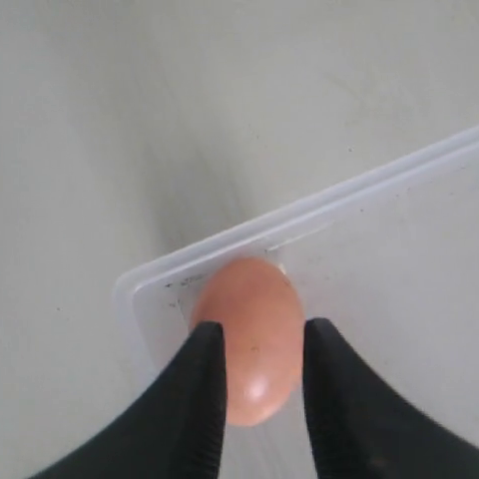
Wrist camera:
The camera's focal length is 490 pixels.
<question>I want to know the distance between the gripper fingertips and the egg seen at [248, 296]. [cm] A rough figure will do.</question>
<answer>4</answer>
